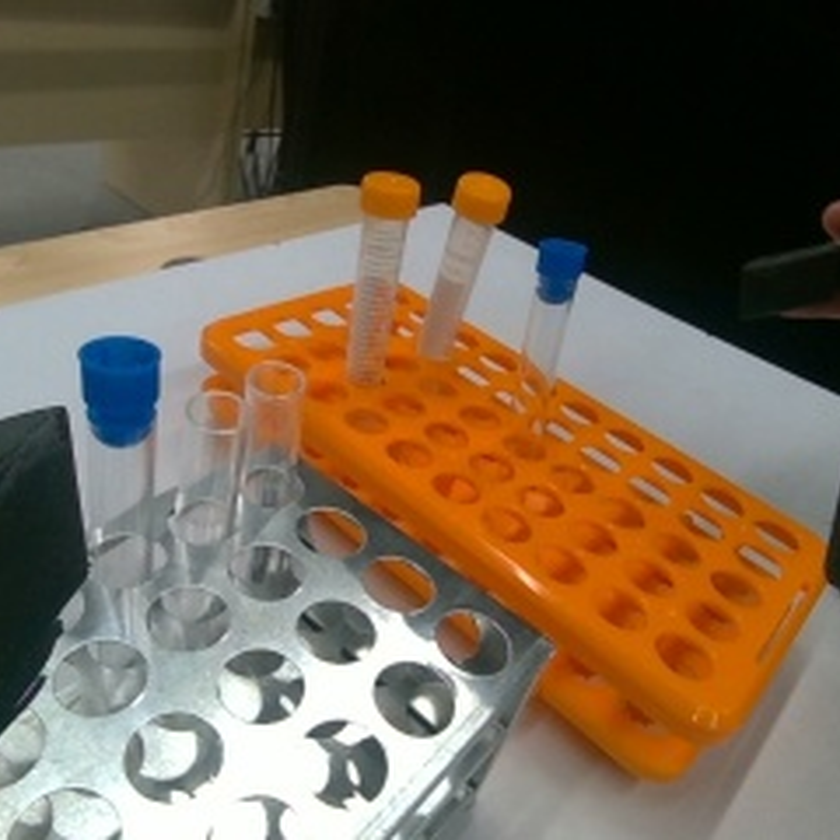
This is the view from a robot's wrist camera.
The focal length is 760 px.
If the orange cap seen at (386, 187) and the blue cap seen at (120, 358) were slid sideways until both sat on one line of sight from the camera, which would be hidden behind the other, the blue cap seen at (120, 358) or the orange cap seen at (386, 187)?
The orange cap

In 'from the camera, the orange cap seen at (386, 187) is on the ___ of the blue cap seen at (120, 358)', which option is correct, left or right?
Right

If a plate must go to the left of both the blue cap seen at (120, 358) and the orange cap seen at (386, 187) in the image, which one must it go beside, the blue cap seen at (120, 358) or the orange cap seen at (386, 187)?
The blue cap

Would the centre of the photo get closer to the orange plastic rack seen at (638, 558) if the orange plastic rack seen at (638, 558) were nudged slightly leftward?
Yes

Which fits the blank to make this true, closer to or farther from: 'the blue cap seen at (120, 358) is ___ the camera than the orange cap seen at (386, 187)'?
Closer to

